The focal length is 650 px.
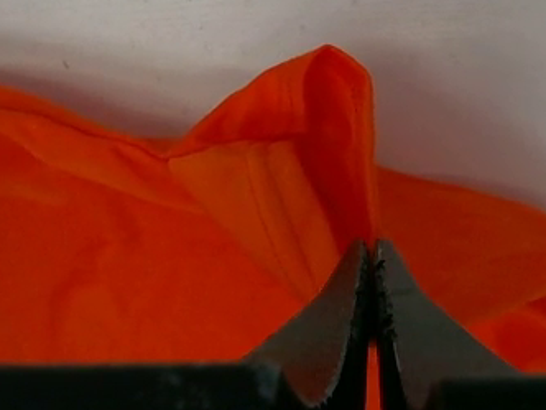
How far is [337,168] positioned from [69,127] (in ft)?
0.491

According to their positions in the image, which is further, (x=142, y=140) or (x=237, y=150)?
(x=142, y=140)

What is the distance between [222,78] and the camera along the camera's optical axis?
0.314 meters

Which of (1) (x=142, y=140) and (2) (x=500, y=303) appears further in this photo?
(1) (x=142, y=140)

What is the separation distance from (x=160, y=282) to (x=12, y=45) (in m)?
0.141

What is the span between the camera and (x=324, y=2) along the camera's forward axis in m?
0.288

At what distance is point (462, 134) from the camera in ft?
0.942

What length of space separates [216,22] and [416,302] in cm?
23.4

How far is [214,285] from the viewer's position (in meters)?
0.346

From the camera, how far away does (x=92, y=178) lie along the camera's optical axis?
0.340 m

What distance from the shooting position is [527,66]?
10.57 inches

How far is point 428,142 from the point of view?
293mm

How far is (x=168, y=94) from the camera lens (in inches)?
12.84

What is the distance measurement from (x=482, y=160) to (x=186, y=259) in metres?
0.158

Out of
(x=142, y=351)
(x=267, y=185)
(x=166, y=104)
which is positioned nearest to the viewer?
(x=267, y=185)

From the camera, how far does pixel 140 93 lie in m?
0.331

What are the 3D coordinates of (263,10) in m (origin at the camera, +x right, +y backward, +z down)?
(-0.004, -0.298, -0.090)

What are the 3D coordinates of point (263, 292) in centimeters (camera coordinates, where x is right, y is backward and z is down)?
(-0.4, -34.0, 4.4)

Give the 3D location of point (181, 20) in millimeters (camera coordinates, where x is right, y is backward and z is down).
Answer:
(-43, -312, -87)

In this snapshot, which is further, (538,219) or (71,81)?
(71,81)

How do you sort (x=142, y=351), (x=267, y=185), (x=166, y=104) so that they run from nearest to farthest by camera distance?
(x=267, y=185), (x=166, y=104), (x=142, y=351)

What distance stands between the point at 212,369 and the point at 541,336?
0.956 ft

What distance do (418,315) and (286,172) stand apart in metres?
0.169
